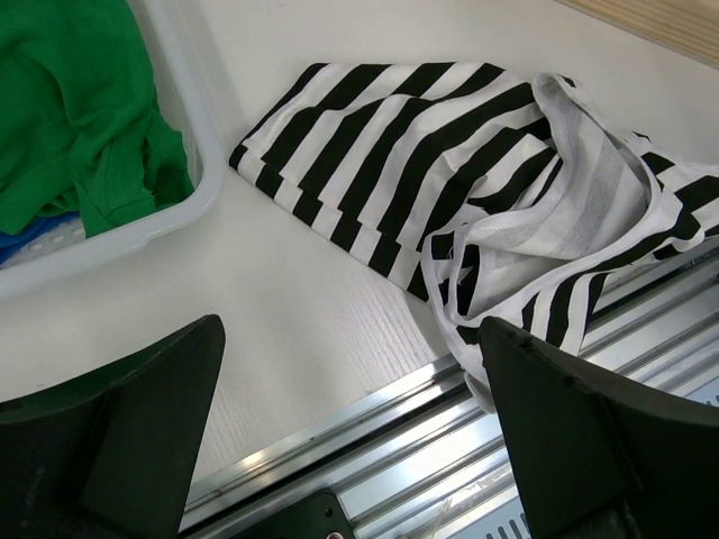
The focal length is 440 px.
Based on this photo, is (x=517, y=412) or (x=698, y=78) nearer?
(x=517, y=412)

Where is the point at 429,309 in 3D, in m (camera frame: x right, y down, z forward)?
(0.058, 0.030, 0.370)

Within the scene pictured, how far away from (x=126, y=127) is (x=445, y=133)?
231 millimetres

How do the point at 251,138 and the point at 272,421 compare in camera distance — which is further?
the point at 251,138

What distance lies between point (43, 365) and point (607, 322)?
0.47 m

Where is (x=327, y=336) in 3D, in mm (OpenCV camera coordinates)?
(-27, 51, 357)

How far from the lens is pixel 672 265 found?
40.6cm

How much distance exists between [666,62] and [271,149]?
41.0cm

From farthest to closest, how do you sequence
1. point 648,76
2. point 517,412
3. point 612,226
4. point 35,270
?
point 648,76, point 612,226, point 35,270, point 517,412

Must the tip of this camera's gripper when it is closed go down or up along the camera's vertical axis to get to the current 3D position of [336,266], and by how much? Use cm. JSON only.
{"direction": "up", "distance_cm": 2.5}

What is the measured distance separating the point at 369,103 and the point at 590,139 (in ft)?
0.59

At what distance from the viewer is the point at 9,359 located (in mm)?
327

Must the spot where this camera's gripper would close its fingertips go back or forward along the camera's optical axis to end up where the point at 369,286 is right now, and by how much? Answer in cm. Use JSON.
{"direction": "forward", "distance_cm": 21.9}

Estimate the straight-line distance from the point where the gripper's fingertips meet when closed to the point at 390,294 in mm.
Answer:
221

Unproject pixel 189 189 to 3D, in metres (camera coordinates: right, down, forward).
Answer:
(-0.135, -0.066, 0.342)

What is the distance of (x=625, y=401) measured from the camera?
3.08 inches

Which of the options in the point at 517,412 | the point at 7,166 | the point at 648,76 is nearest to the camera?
the point at 517,412

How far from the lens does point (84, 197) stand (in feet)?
0.90

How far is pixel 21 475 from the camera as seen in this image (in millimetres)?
61

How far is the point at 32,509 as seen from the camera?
66 millimetres

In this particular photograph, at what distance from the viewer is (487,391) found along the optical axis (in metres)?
0.33

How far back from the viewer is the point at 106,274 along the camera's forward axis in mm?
345

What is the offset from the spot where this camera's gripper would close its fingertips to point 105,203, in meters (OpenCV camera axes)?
(-0.157, -0.063, 0.120)

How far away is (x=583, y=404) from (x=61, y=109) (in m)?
0.32

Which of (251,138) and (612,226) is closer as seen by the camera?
(612,226)

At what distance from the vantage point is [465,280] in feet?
1.12

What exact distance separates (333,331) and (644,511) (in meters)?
0.30
